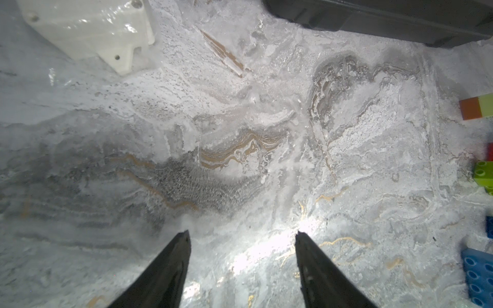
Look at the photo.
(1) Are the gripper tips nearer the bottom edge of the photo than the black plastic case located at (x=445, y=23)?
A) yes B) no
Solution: A)
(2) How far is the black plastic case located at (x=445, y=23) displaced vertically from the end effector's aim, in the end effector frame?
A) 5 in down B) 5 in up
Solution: B)
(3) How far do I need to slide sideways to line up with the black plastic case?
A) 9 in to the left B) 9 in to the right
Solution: B)
